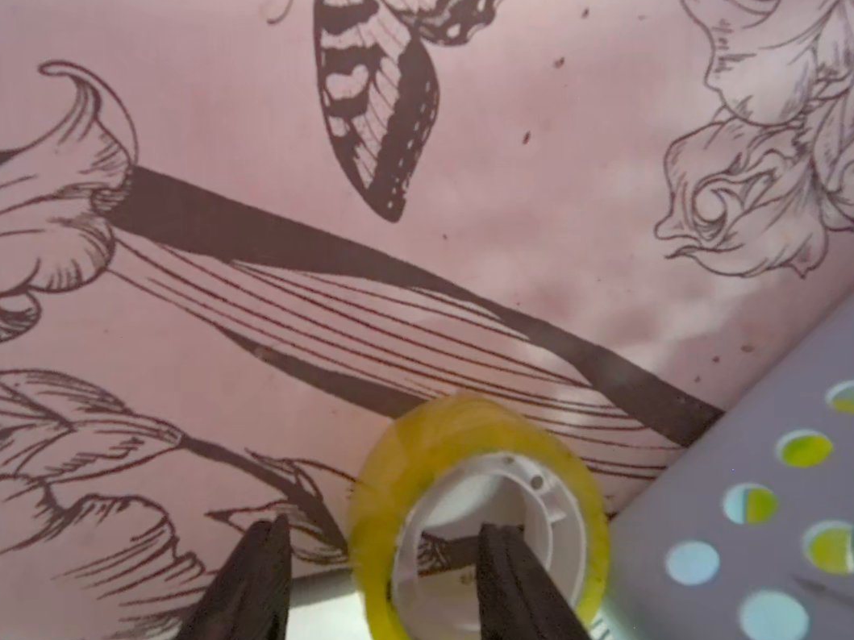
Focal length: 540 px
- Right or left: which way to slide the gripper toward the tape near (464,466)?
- Right.
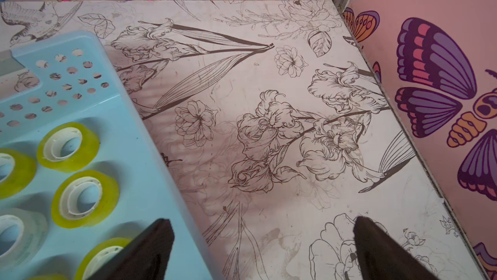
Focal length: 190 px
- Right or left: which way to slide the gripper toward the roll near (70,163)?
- Left.
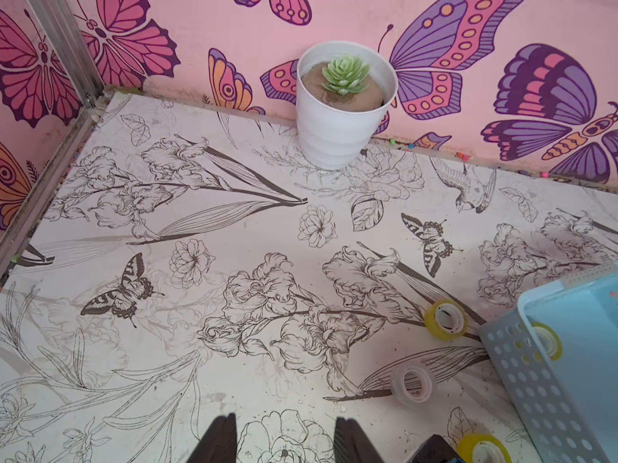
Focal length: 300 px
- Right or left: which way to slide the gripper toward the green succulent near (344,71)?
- Right.
